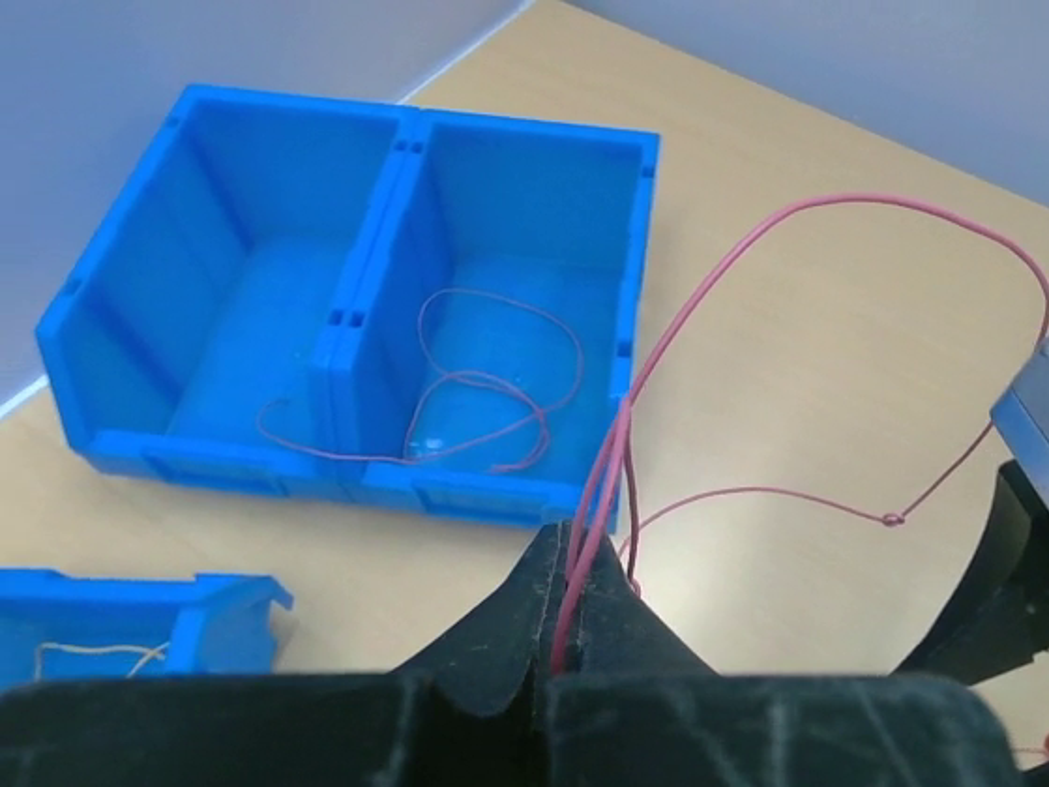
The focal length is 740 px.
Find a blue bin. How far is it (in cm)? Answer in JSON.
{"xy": [231, 347], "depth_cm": 49.6}
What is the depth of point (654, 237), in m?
0.569
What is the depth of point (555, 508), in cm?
39.8
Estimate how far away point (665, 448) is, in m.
0.479
